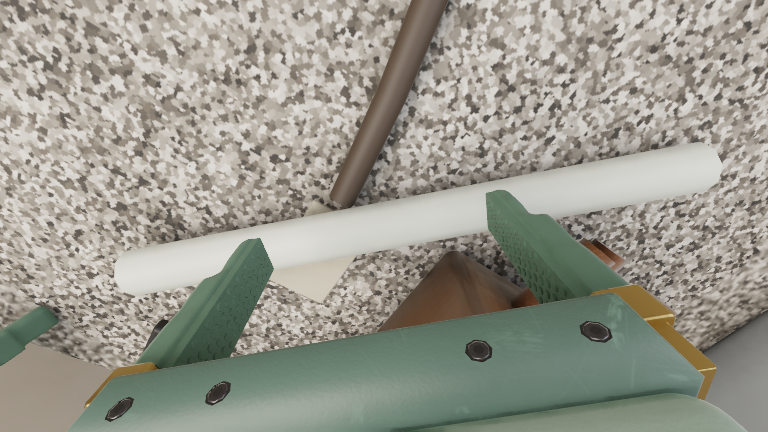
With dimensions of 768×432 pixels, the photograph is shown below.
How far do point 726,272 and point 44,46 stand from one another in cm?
55.8

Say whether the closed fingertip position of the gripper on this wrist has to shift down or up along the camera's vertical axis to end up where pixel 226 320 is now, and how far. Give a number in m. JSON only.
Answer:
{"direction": "down", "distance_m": 0.031}

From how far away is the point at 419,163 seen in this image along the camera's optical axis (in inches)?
9.03

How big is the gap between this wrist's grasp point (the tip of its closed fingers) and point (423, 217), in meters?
0.064

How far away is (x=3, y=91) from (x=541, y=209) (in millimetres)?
365

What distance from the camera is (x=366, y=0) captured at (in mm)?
184

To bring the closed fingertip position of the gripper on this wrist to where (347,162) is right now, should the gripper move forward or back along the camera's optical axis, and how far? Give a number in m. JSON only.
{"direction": "forward", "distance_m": 0.058}

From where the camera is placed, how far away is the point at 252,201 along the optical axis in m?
0.240

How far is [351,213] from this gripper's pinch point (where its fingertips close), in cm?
6.7

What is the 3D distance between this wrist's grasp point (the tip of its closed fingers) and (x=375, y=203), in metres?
0.076

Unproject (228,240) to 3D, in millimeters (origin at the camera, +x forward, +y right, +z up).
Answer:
(217, -110, -17)

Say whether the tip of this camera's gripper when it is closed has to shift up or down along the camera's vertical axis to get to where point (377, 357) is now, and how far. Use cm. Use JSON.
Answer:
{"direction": "down", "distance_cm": 1.9}

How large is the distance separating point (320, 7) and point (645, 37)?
0.678ft

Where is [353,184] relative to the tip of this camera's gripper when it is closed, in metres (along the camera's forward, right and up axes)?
(0.062, -0.016, 0.030)

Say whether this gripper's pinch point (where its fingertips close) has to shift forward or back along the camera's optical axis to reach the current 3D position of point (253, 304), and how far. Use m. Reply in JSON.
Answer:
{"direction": "back", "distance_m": 0.019}

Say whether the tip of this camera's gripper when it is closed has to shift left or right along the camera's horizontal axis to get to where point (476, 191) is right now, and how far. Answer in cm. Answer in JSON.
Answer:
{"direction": "right", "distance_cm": 6.9}

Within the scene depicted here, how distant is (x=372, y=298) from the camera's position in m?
0.286

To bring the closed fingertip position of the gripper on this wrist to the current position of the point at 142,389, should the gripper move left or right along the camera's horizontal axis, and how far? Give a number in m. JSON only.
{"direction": "left", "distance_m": 0.046}

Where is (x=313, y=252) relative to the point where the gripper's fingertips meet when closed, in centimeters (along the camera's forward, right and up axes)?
(6.1, -4.4, -1.7)

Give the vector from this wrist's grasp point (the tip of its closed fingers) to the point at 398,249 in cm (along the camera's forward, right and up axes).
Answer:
(11.0, 1.7, -2.1)
